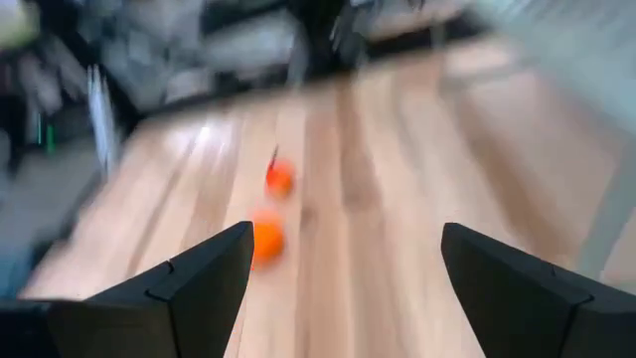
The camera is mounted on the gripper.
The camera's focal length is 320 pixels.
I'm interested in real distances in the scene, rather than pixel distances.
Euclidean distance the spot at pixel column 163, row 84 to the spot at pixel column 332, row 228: 47 cm.
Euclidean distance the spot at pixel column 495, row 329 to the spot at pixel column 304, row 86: 47 cm.
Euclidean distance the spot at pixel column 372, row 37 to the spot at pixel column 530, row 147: 32 cm.
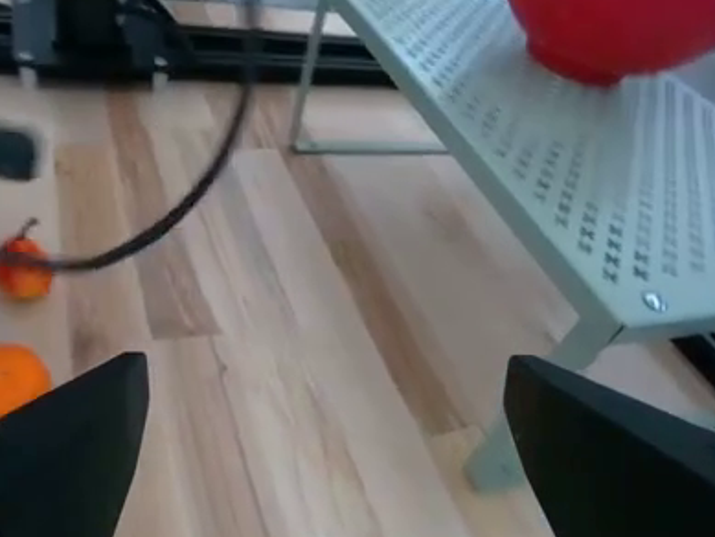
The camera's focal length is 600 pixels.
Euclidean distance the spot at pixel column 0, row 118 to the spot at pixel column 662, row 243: 42 cm.
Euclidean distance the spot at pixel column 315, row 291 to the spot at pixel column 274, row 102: 23 cm.
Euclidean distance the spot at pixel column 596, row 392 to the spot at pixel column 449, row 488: 24 cm.
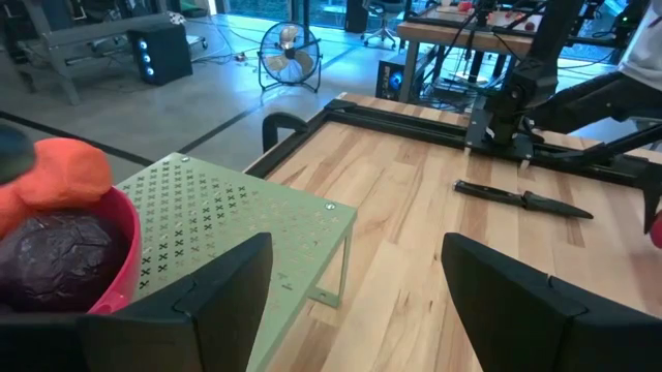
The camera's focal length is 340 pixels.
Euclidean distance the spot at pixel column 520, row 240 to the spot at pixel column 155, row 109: 327 cm.
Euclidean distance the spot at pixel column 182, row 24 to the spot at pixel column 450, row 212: 401 cm.
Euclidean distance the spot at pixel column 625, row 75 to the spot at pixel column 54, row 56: 433 cm.
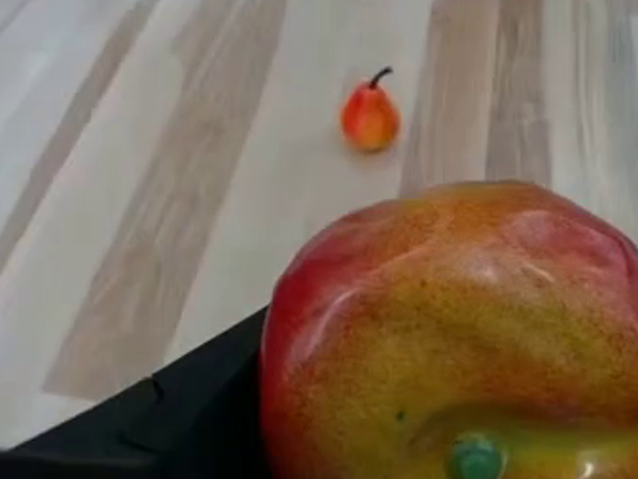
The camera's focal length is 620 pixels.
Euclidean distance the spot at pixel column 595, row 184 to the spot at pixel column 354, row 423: 28 cm.
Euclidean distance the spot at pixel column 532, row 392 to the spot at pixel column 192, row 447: 4 cm.
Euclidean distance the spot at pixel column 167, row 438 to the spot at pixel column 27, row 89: 35 cm.
